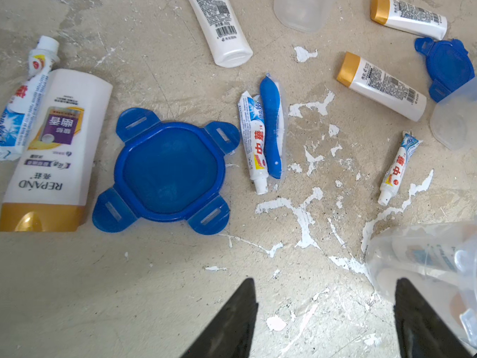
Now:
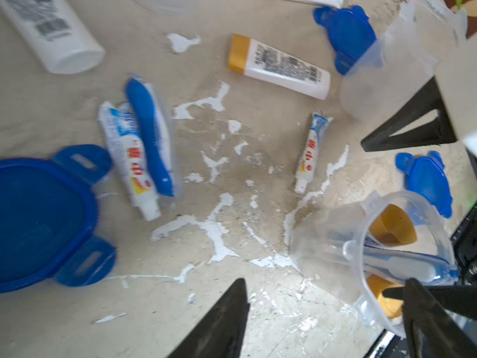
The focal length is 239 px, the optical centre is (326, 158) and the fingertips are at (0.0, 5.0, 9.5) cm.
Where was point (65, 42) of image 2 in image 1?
[231, 43]
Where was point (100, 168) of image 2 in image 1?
[232, 142]
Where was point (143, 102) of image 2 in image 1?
[271, 96]
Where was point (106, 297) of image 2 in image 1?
[216, 250]
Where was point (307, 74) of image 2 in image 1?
[406, 95]
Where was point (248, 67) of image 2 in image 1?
[354, 81]
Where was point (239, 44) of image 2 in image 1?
[351, 61]
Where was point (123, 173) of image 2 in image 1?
[248, 150]
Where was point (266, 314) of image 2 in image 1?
[335, 313]
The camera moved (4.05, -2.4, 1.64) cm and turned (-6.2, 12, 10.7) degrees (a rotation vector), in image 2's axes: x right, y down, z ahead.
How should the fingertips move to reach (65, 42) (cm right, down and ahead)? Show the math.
Same point in image 1: (231, 43)
Lens distortion: small
Corrected for the turn = (231, 43) rotated by (6.2, -12, -10.7) degrees = (131, 21)
Shift in x = 131 - 65 = 66 px
Pixels from centre = 131 - 326 = -195 px
Depth = (focal length * move right - pixels from centre * move ahead) / shift = (239 * 4.05 - (-195) * 1.64) / 66 = (967.95 - (-319.8)) / 66 = 1287.75 / 66 = 19.5 cm
Right of the camera: about -21.3 cm
Down from the camera: about -8.8 cm
From the fingertips = (right, down, depth) - fingertips = (-21.3, -8.8, 19.5) - (0.0, 5.0, 9.5) = (-21.3, -13.8, 10.0) cm
Would closing now pinch that exact spot? no
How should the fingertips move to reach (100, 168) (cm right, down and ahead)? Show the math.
Same point in image 1: (232, 142)
Lens distortion: small
Corrected for the turn = (232, 142) rotated by (6.2, -12, -10.7) degrees = (163, 138)
Shift in x = 163 - 100 = 63 px
Pixels from centre = 163 - 326 = -163 px
Depth = (focal length * move right - pixels from centre * move ahead) / shift = (239 * 4.05 - (-163) * 1.64) / 63 = (967.95 - (-267.32)) / 63 = 1235.27 / 63 = 19.6 cm
Right of the camera = (x - centre x) * depth / focal length = (100 - 326) * 19.6 / 239 = -18.5 cm
Down from the camera = (y - centre y) * depth / focal length = (168 - 158) * 19.6 / 239 = 0.8 cm
From the fingertips = (right, down, depth) - fingertips = (-18.5, 0.8, 19.6) - (0.0, 5.0, 9.5) = (-18.5, -4.2, 10.1) cm
Would closing now pinch that exact spot? no
